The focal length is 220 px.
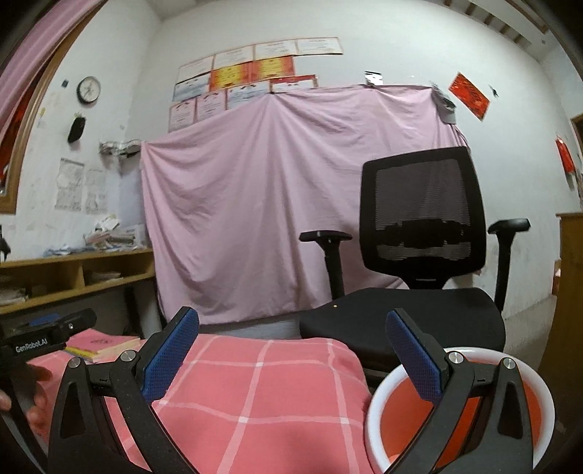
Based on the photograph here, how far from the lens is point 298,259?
3.283 feet

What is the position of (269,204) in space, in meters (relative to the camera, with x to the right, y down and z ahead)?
(-0.092, -0.189, 1.058)

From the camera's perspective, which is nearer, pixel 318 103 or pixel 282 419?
pixel 282 419

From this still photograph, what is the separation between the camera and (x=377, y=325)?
17.53 inches

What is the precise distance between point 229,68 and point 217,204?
0.932 metres

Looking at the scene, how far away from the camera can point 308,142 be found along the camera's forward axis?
3.386ft

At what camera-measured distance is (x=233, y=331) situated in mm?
1120

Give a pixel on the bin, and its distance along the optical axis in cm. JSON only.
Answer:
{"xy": [379, 412], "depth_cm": 18.5}

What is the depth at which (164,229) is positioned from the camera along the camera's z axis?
1.081 metres

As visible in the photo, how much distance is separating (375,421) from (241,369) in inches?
7.35

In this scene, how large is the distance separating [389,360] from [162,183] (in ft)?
4.246

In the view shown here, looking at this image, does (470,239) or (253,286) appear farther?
(253,286)

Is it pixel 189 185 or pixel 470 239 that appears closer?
pixel 470 239

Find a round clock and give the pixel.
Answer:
(88, 89)

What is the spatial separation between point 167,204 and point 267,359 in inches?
43.46

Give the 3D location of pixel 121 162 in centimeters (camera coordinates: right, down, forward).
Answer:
(-116.8, -56.6, 115.7)

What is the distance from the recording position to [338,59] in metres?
1.020

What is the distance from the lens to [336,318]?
1.646ft

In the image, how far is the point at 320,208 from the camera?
102.7cm
